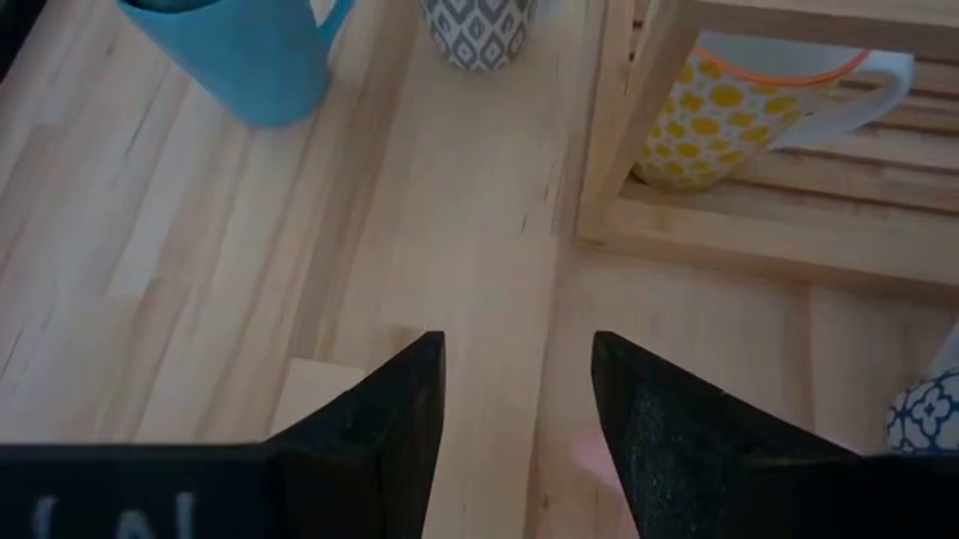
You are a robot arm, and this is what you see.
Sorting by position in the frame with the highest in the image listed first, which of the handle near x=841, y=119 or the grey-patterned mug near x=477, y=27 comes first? The grey-patterned mug
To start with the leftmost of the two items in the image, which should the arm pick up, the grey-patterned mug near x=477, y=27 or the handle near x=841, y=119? The grey-patterned mug
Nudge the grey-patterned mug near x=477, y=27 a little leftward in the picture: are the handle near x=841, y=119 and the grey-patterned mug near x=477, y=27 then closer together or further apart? Further apart
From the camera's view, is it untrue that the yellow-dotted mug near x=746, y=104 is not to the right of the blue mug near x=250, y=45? Yes
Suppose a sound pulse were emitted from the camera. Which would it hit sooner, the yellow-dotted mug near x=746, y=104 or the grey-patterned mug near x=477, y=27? The yellow-dotted mug
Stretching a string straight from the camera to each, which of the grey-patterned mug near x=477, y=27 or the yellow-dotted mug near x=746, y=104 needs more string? The grey-patterned mug
